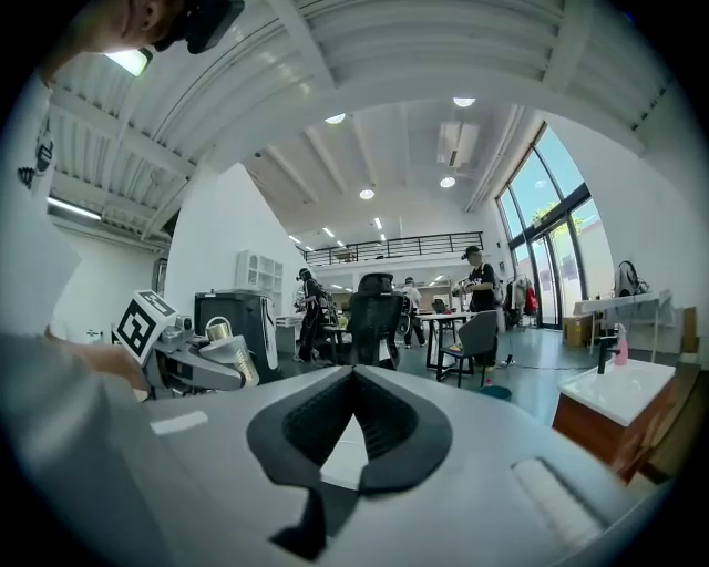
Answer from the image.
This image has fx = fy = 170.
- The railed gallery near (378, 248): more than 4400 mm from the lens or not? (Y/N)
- Y
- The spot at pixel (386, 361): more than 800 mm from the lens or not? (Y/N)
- Y
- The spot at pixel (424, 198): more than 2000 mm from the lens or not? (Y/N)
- Y
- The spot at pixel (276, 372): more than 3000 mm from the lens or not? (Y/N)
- N
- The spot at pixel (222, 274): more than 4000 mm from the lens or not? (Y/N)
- N
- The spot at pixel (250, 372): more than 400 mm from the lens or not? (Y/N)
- N
